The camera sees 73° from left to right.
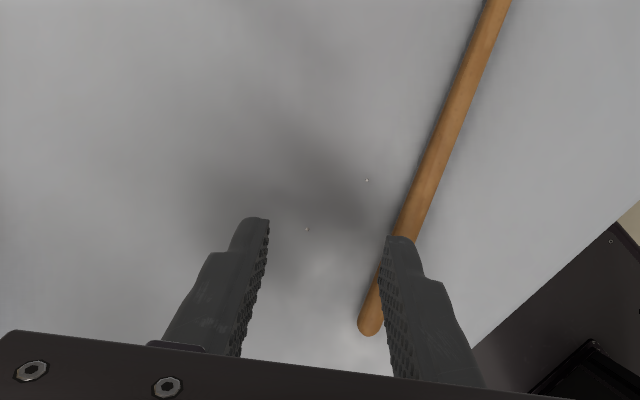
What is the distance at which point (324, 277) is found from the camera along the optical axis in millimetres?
224

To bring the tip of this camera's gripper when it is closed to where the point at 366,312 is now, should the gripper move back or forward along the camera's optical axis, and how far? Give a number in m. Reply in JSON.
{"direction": "forward", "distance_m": 0.052}

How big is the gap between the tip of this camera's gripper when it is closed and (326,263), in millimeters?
62

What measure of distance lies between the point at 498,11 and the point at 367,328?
16.5 centimetres

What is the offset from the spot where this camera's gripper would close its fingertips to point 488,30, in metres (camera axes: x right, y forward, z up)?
(0.078, 0.042, 0.100)

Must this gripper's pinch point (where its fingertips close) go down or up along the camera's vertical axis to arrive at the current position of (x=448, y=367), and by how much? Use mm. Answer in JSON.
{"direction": "down", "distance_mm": 18}

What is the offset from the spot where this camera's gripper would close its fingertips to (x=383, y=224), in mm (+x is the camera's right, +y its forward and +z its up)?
(31, 60, 6)

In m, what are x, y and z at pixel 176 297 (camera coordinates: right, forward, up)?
(-0.074, 0.224, -0.051)

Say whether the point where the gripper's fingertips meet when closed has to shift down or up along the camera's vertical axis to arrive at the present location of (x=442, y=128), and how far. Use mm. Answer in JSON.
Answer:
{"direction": "up", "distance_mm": 54}

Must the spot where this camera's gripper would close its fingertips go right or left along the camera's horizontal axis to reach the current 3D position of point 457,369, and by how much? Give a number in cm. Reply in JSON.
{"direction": "right", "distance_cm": 2.9}

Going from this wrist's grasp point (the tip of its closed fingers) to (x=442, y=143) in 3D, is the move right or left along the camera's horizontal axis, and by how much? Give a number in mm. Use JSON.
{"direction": "right", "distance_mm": 57}

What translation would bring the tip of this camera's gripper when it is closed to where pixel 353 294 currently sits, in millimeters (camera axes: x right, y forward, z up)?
(16, 62, -30)

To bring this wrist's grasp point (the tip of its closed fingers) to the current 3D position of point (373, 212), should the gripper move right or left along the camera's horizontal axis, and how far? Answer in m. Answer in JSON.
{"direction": "right", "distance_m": 0.026}

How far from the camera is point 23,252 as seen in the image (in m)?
0.221

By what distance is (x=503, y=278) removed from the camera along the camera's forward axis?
225mm

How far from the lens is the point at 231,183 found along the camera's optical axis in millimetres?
221

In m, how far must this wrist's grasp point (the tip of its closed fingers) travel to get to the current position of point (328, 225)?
0.060

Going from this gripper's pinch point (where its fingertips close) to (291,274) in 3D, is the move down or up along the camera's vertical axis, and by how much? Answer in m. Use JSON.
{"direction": "down", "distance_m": 0.020}
